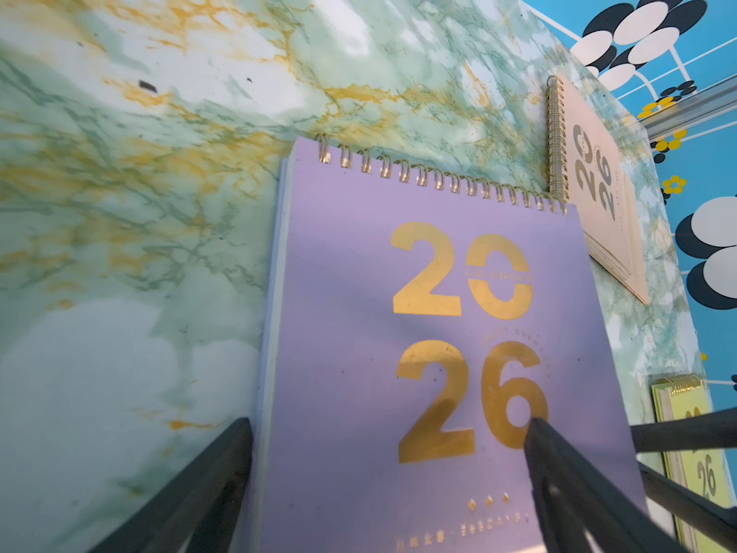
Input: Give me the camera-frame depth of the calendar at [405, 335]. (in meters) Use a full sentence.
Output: In camera coordinates, the calendar at [405, 335] has a depth of 0.117m.
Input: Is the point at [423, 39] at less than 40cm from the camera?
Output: yes
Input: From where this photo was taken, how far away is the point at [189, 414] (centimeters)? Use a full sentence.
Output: From the lens, the point at [189, 414] is about 9.7cm away.
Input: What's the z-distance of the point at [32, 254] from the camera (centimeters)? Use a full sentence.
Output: The camera is separated from the point at [32, 254] by 8.4cm.
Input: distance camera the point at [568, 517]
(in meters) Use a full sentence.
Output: The distance between the lens and the point at [568, 517] is 0.079m.
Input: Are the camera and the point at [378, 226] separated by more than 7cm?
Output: yes
